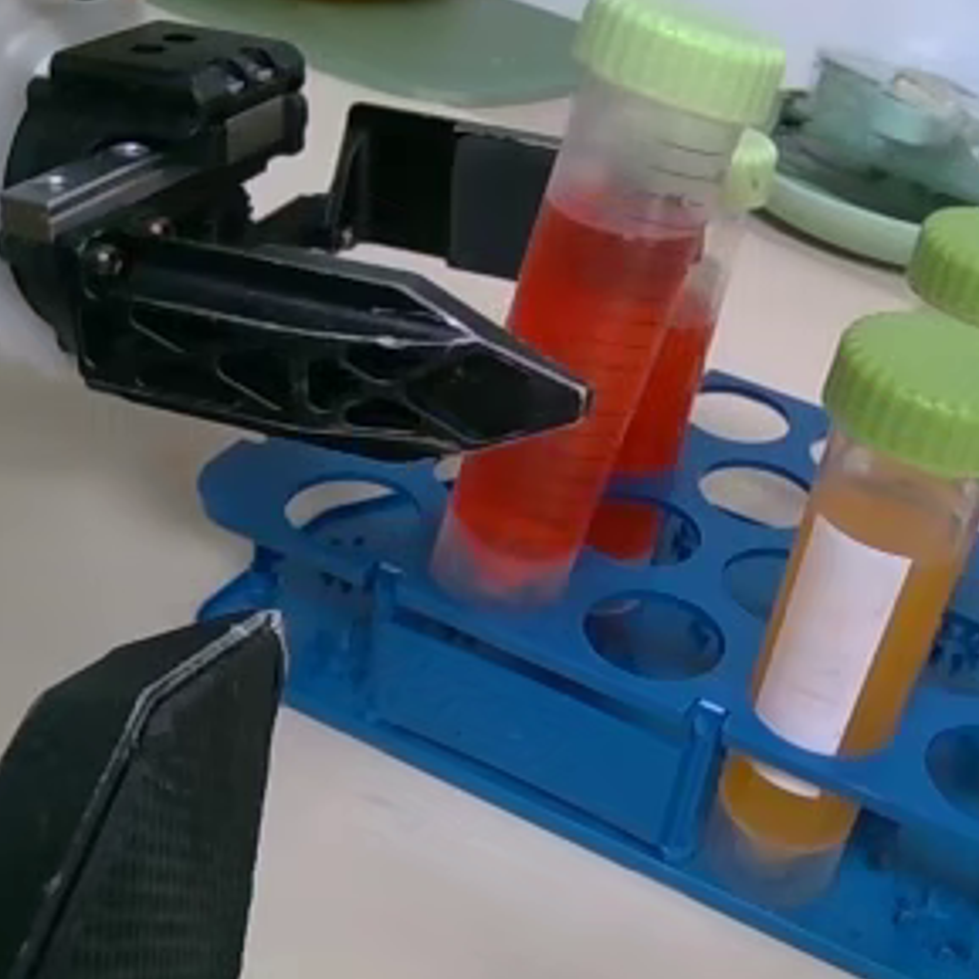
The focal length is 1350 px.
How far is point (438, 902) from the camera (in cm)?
26.3
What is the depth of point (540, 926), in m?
0.262
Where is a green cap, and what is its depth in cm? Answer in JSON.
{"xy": [943, 394], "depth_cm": 19.6}
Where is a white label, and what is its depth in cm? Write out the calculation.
Location: (845, 597)
Edges: (784, 622), (872, 656)
Size in the image = sqrt((872 - 784)^2 + (656 - 622)^2) = 94 px
Real size: about 1.5 cm
Depth = focal length * real size / size in the image = 1350 * 1.5 / 94 = 21.5 cm
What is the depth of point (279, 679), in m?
0.101
